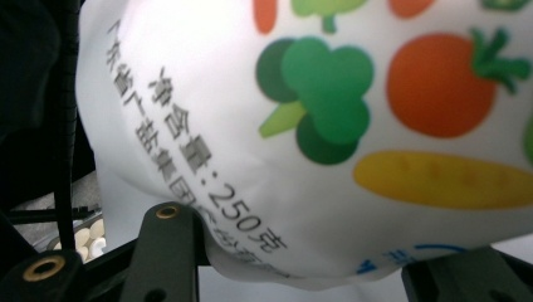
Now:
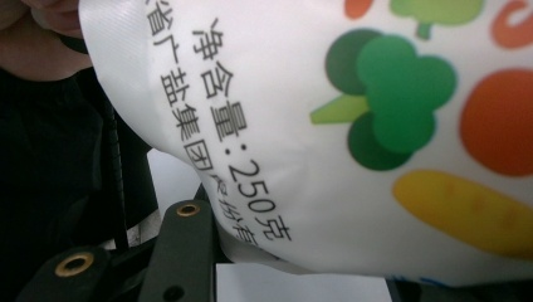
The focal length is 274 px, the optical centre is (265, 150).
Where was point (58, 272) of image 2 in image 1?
on the gripper
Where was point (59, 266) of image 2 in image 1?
on the gripper
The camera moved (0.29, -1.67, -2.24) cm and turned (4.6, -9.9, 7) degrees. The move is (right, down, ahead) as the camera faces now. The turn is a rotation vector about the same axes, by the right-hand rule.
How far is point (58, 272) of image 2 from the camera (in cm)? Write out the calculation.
In image 1: it moves with the camera, so can't triangulate
Depth by eye: about 6.0 cm
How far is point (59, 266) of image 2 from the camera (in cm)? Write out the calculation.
In image 1: it moves with the camera, so can't triangulate
Depth by eye: about 6.2 cm
